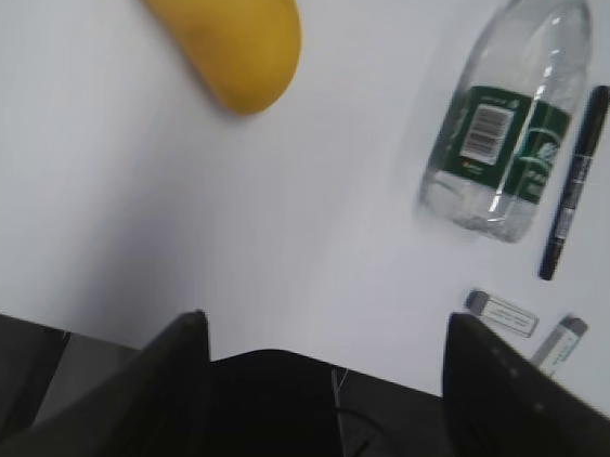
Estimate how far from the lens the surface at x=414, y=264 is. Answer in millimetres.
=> about 347 millimetres
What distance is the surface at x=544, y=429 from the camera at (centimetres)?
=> about 7.5 centimetres
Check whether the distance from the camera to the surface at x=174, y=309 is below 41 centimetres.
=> yes
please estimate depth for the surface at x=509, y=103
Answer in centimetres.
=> about 28.3 centimetres
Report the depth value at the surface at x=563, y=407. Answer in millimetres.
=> about 80 millimetres
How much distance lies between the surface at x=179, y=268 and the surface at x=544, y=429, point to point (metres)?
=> about 0.248 metres
